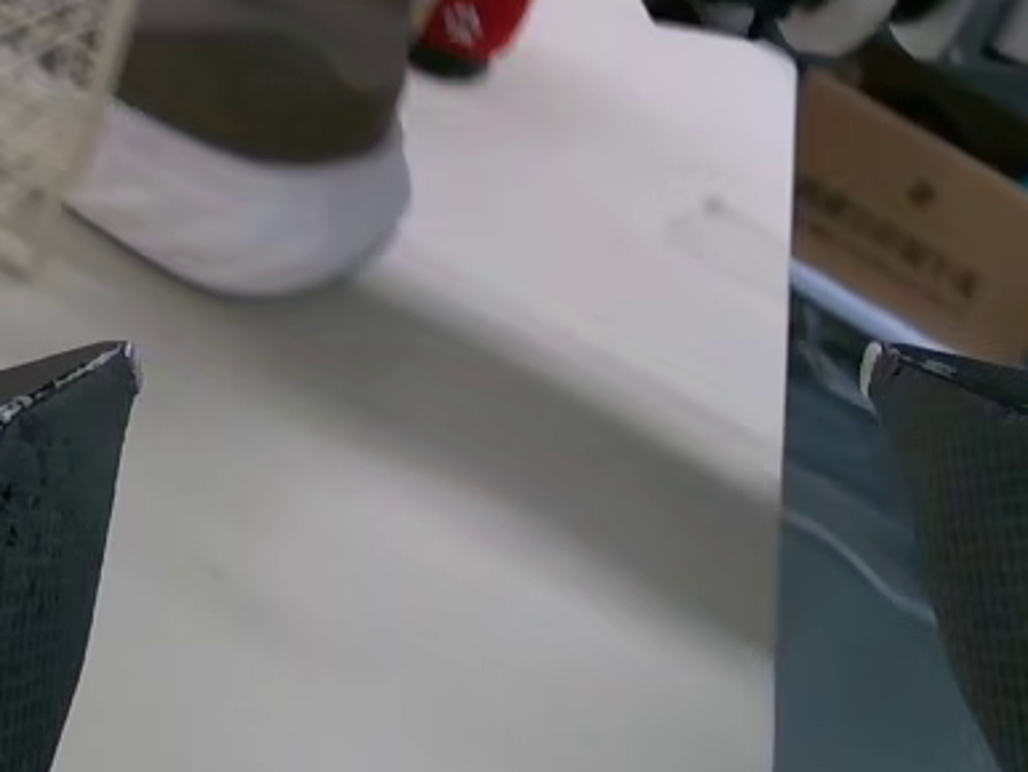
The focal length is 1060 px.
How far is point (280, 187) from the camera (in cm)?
27.0
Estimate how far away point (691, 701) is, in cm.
25.0
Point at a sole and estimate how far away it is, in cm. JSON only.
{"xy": [246, 230], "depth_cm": 26.9}
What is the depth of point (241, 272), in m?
0.27
